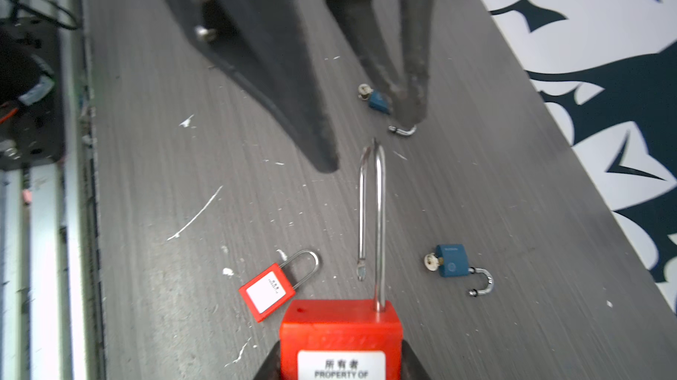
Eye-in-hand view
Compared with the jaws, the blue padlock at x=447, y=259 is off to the right.
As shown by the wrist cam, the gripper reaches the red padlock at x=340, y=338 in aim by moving up.
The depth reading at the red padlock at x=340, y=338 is 3.0 inches.
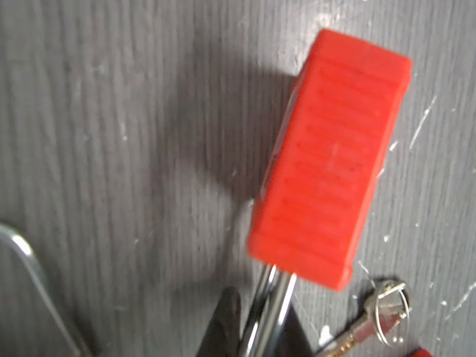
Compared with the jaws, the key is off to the right.
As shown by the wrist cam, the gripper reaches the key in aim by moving down.
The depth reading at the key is 4.9 inches.
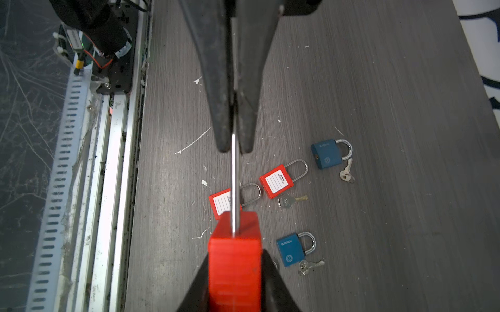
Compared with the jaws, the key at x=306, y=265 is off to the right.
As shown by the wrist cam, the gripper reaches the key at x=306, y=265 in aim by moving down.
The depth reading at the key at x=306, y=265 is 11.1 inches.
